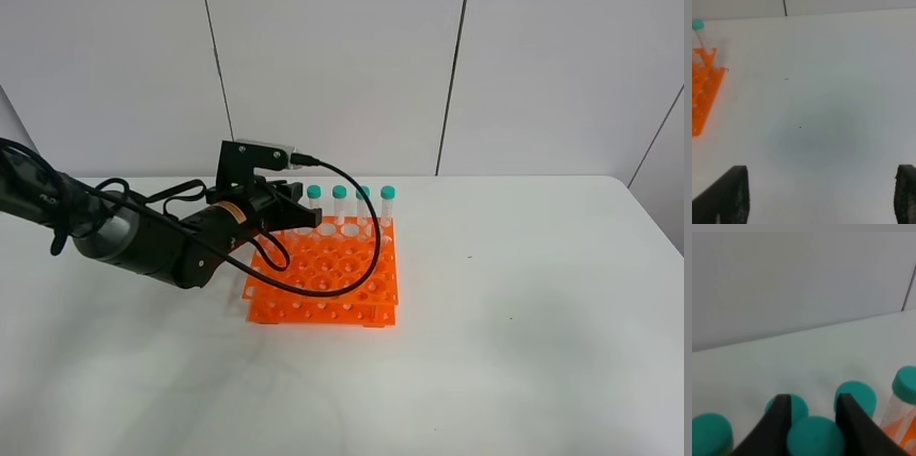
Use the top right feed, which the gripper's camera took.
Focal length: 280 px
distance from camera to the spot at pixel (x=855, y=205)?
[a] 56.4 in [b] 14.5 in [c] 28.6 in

b

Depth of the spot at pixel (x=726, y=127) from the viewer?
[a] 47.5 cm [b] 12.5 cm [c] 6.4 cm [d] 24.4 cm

a

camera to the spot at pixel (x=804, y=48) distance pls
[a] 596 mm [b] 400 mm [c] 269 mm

a

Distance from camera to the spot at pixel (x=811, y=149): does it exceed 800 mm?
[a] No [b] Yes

a

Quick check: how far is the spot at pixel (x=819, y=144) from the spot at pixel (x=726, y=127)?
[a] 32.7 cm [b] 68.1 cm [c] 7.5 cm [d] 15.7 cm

d

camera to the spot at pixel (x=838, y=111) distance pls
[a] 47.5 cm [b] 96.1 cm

a

